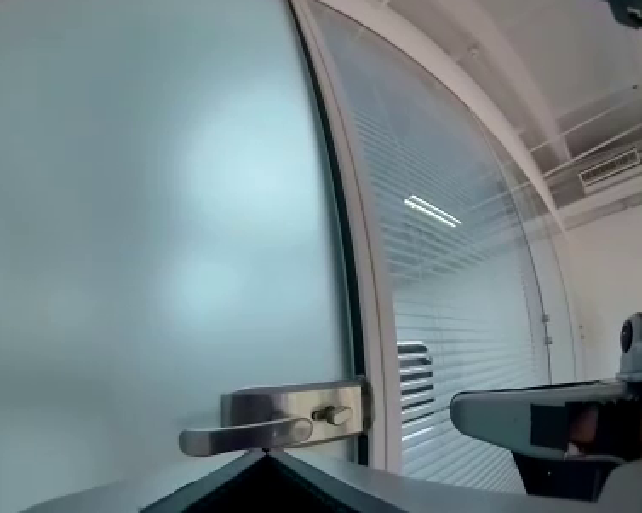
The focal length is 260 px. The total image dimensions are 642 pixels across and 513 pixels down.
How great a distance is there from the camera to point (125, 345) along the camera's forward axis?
195 millimetres

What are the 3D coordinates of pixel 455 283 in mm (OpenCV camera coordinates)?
(301, 50, 569)

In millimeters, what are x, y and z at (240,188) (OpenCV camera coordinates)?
(-104, -96, 344)

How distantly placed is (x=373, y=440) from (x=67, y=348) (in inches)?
15.11

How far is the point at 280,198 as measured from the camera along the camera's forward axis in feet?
1.231

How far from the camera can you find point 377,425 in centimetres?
30.3

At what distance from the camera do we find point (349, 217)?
1.393ft

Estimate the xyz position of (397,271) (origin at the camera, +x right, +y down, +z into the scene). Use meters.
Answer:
(0.131, 0.023, 0.451)

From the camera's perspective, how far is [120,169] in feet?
0.846

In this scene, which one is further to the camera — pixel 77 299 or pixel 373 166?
pixel 373 166

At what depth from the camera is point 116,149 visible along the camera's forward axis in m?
0.264

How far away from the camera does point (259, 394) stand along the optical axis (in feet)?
0.758

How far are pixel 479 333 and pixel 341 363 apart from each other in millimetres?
434

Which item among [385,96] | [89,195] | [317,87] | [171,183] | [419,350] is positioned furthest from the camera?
[385,96]

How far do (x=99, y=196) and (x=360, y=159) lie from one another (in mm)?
417

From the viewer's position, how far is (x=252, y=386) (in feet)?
0.837

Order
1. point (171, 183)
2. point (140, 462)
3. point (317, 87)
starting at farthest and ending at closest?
point (317, 87) > point (171, 183) > point (140, 462)

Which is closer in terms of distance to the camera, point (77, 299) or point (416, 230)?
point (77, 299)

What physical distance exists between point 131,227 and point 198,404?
21.2cm

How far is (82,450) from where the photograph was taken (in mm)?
128

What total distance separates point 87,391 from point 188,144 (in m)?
0.332

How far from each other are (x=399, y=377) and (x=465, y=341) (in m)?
0.268

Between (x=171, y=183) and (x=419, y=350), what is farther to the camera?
(x=419, y=350)
